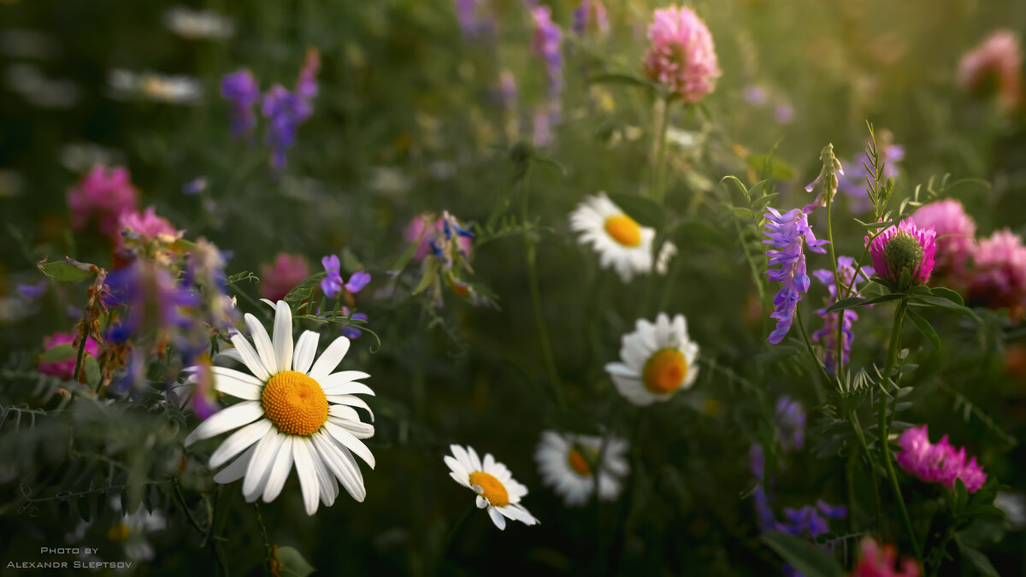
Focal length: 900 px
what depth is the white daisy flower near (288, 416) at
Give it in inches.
around 8.2 in
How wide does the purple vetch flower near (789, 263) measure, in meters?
around 0.013 m
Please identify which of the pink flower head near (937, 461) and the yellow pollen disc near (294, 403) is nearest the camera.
the yellow pollen disc
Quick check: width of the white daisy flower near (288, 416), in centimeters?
around 4.9 cm
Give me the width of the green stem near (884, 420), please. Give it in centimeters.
around 0.2 cm
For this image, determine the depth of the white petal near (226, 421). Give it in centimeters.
around 19.6 cm
